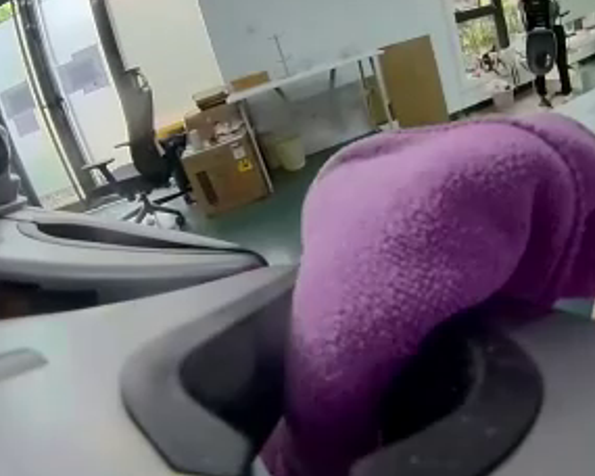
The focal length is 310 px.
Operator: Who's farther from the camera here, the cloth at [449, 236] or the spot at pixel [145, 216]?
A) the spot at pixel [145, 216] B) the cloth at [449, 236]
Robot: A
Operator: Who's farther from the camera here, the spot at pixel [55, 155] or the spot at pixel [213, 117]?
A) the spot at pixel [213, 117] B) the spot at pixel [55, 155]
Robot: B
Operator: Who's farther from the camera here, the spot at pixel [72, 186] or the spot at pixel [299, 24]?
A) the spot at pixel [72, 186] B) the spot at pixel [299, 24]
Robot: A
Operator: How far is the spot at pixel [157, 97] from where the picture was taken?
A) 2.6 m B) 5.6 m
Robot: A
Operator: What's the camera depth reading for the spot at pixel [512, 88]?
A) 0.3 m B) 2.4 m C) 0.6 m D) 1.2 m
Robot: B
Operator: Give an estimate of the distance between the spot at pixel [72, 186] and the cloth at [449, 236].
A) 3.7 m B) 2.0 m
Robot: A
